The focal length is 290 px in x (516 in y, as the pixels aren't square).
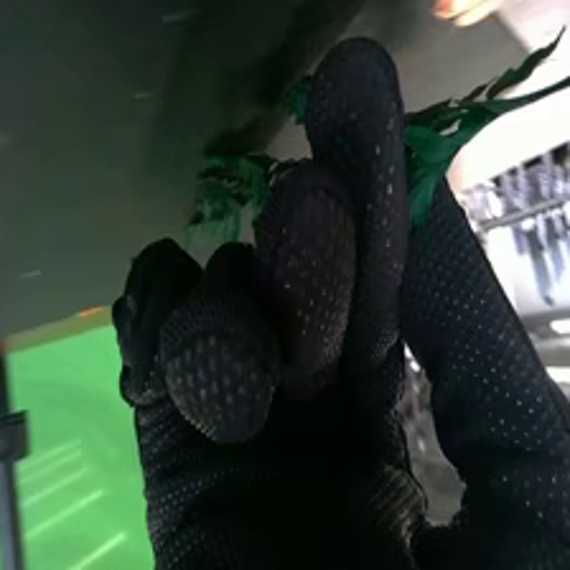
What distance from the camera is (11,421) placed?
0.33 meters

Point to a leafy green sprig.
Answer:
(433, 159)
